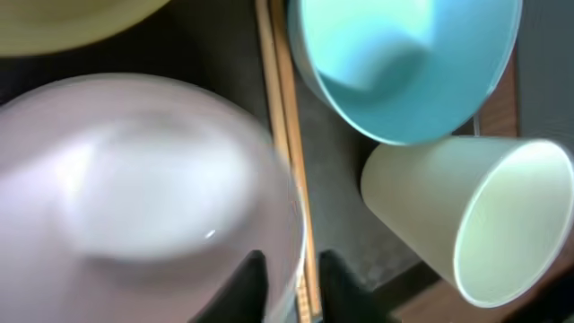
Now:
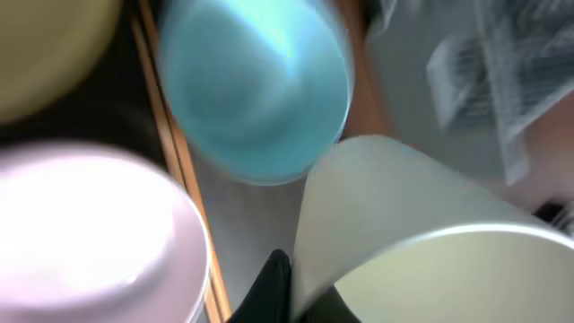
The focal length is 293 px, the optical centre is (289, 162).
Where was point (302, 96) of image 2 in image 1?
[434, 35]
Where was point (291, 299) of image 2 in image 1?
on the gripper
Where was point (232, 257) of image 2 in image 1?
[326, 224]
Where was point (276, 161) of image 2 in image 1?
[400, 118]
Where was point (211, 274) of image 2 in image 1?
[302, 240]
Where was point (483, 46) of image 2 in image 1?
out of view
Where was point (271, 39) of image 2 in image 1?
out of view
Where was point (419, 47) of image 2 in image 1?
out of view
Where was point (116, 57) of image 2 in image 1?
out of view
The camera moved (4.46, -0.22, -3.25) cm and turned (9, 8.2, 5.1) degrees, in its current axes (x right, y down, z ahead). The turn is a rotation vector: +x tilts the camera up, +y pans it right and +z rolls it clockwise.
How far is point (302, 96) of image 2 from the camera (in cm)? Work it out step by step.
In image 1: (434, 35)
Lens distortion: small
With the camera's turn undone = (434, 35) rotated by (-9, -8.2, -5.1) degrees = (370, 83)
Disparity in x = 370 - 302 = 68 px
Pixels from centre = 370 - 289 = 81 px
Depth = (focal length * move right - pixels from centre * move ahead) / disparity = (293 * 4.46 - 81 * (-3.25)) / 68 = (1306.78 - (-263.25)) / 68 = 1570.03 / 68 = 23.1 cm
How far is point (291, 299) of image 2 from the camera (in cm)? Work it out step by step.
In image 1: it moves with the camera, so can't triangulate
Depth ~ 6.7 cm
